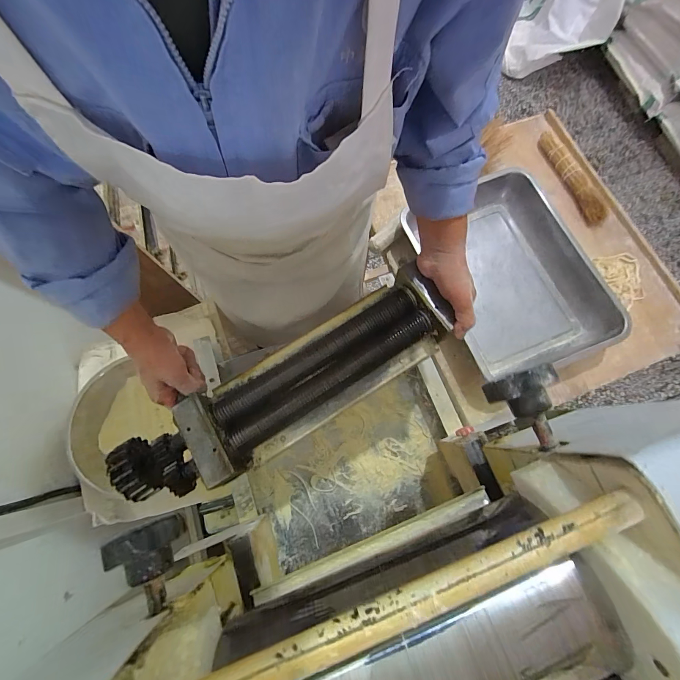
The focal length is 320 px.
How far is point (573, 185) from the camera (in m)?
0.686
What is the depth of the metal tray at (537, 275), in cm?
62.6
